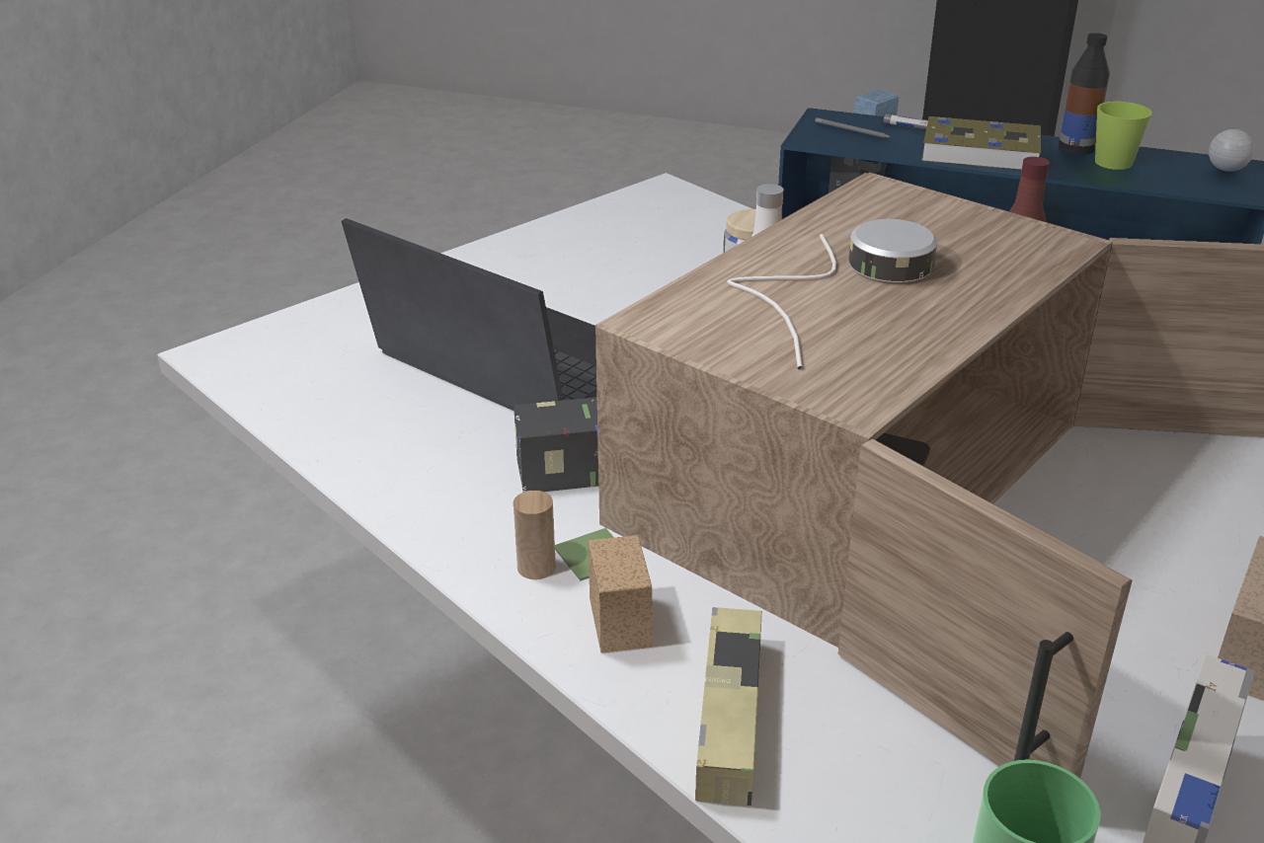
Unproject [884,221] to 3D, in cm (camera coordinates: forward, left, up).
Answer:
(134.5, -25.6, 20.3)

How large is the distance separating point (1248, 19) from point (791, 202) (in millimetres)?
2425

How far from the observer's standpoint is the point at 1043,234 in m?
1.40

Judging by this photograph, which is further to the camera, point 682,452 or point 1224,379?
point 1224,379

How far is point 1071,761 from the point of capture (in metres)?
1.01

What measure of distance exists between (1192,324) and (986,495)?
11.64 inches

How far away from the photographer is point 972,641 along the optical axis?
105.1cm

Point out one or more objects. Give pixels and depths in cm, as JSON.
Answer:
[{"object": "laptop", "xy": [470, 323], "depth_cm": 148.5}, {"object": "box", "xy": [620, 593], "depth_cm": 116.2}]

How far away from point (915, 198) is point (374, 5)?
398.5 centimetres

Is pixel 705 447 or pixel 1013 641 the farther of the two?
pixel 705 447

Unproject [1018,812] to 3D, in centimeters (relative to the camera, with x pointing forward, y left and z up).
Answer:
(99.7, -29.1, -29.5)

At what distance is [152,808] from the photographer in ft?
7.07

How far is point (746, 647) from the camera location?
1.15m

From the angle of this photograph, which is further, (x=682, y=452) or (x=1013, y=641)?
(x=682, y=452)

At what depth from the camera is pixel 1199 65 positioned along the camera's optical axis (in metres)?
4.14

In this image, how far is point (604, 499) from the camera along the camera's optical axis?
1.33 metres

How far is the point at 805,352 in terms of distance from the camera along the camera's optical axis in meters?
1.19

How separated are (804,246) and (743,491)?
1.032ft
